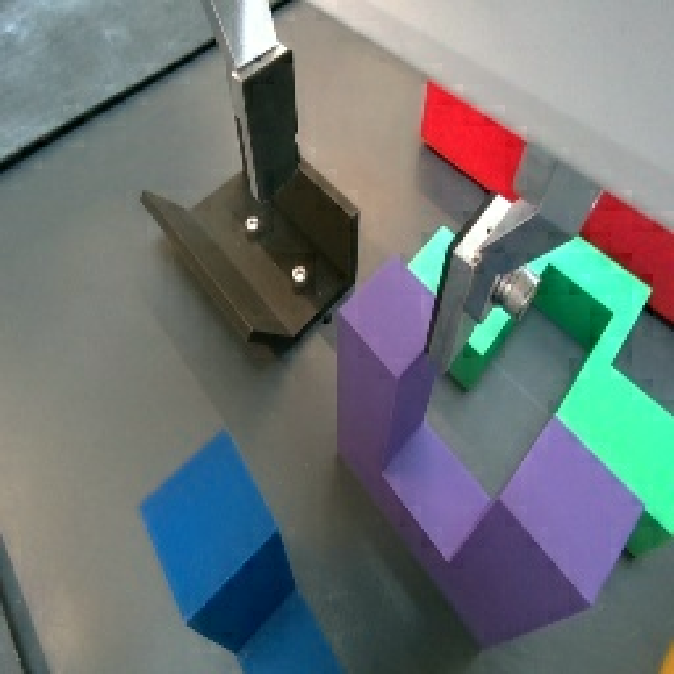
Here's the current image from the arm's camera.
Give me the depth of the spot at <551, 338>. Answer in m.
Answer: 0.26 metres
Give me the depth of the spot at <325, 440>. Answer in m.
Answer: 0.24 metres
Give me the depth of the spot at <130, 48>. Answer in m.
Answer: 0.38 metres
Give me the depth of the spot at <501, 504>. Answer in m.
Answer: 0.12 metres
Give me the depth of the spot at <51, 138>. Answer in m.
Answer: 0.36 metres
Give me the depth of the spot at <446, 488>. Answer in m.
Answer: 0.19 metres
